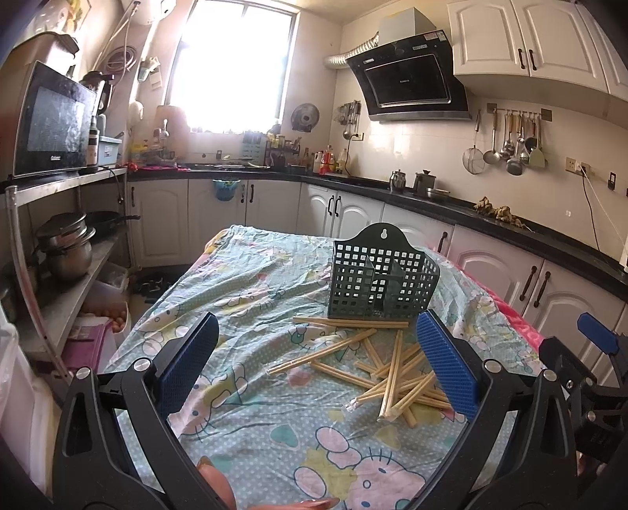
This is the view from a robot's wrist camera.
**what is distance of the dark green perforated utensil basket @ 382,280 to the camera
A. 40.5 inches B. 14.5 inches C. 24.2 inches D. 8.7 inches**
B

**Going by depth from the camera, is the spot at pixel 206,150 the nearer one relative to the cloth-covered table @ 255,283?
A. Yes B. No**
B

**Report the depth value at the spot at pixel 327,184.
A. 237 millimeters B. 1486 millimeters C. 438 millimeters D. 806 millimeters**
B

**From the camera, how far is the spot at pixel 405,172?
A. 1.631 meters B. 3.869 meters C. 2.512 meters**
A

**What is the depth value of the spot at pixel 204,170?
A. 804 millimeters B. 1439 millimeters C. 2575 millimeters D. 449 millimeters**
B

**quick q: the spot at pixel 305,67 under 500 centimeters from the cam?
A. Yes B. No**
A

